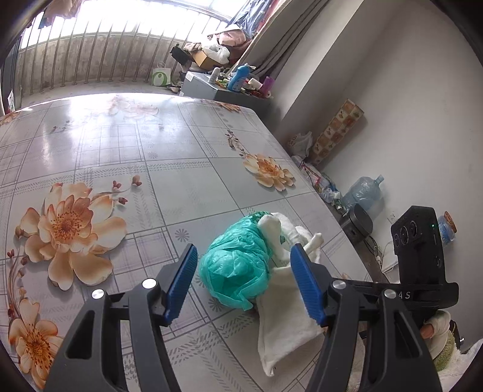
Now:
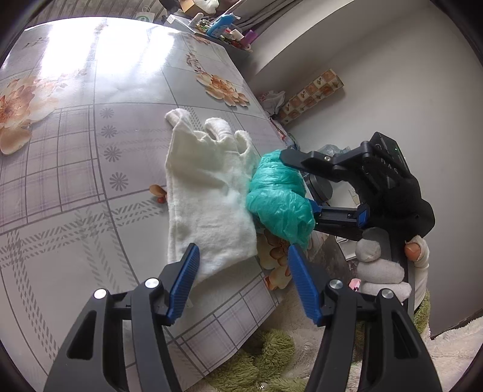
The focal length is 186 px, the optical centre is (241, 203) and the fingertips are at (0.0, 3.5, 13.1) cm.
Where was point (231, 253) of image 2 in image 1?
[306, 333]
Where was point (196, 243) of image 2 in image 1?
[281, 330]
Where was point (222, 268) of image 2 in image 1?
[299, 345]
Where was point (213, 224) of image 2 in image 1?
[292, 315]
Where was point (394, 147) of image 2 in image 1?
[431, 223]
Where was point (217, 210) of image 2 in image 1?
[295, 305]
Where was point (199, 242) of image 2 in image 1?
[282, 330]
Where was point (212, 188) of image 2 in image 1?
[292, 291]
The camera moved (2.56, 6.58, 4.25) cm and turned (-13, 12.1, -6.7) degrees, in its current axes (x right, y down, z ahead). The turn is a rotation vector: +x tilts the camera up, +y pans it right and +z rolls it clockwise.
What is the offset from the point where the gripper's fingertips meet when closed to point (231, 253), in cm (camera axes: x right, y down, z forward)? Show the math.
In image 1: (306, 333)
Lens distortion: too large to triangulate
Depth by eye ≈ 13.8 cm
Right of the camera = (x - centre x) * depth / focal length = (231 - 241) * 13.8 / 186 = -0.7 cm
Down from the camera = (y - centre y) * depth / focal length = (253 - 203) * 13.8 / 186 = 3.7 cm
From the fingertips = (right, down, depth) - fingertips = (-0.7, 3.7, 13.8) - (0.0, 3.5, 13.1) = (-0.7, 0.2, 0.7) cm
Is that point where the fingertips would close? maybe
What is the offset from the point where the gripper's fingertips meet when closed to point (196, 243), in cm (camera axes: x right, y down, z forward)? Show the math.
In image 1: (281, 330)
Lens distortion: too large to triangulate
Depth by eye ≈ 12.6 cm
Right of the camera ≈ -3.2 cm
Down from the camera ≈ 2.8 cm
From the fingertips = (right, down, depth) - fingertips = (-3.2, 2.8, 12.6) - (0.0, 3.5, 13.1) = (-3.2, -0.7, -0.5) cm
Is that point where the fingertips would close? maybe
